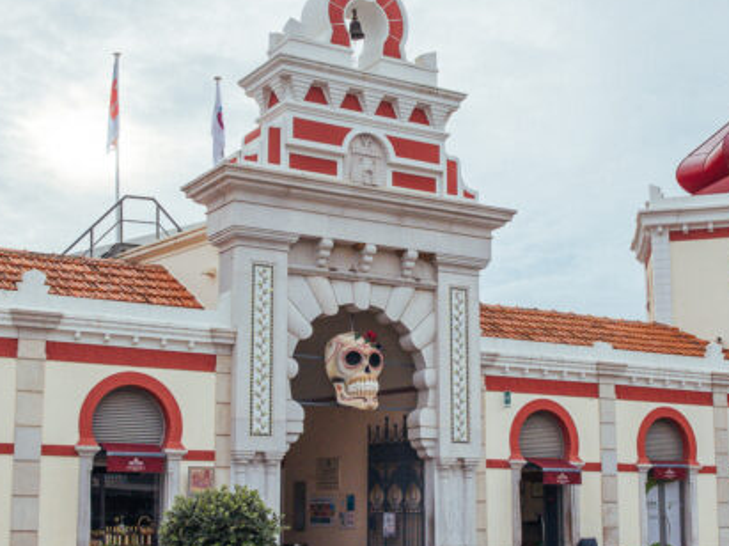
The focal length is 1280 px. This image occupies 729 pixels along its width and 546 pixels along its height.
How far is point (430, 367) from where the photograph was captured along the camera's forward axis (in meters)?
22.6

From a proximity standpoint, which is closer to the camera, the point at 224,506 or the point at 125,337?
the point at 224,506

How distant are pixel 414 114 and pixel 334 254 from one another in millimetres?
3272

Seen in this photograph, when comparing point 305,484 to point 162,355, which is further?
point 305,484

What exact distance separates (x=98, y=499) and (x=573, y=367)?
9624 millimetres

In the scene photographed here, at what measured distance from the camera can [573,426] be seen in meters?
24.5

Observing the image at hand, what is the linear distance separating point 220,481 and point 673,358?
10510 mm

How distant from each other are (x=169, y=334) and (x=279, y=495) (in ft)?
10.3

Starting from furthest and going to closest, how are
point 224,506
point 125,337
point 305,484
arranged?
1. point 305,484
2. point 125,337
3. point 224,506

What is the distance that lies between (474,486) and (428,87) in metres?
7.21

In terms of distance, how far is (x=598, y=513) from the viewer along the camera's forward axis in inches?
964

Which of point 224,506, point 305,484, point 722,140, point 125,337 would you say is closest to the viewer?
point 224,506

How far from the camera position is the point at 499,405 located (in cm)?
2362

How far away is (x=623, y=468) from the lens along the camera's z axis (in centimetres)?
2503

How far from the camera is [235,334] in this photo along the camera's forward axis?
2074 cm

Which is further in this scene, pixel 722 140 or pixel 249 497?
pixel 722 140

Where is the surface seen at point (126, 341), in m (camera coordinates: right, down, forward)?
(-3.69, 1.06, 20.06)

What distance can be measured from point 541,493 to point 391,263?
5.91 meters

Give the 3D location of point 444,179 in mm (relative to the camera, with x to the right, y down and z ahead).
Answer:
(1441, -1678, 23174)

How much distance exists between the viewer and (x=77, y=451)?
19.3 metres

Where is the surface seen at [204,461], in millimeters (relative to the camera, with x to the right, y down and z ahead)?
(-2538, 3005, 20423)

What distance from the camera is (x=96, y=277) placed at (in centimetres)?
2137

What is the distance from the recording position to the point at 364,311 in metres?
23.0
